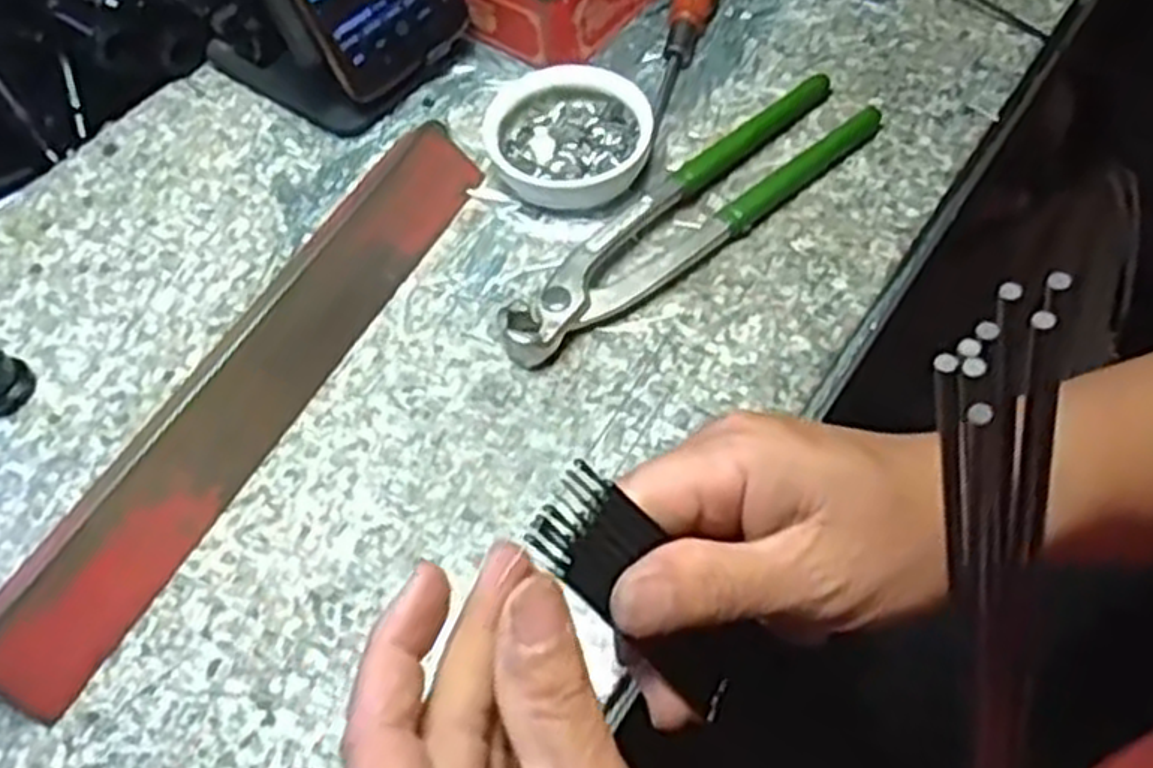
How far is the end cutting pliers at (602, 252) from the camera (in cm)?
44.6
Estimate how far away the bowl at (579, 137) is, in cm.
46.8
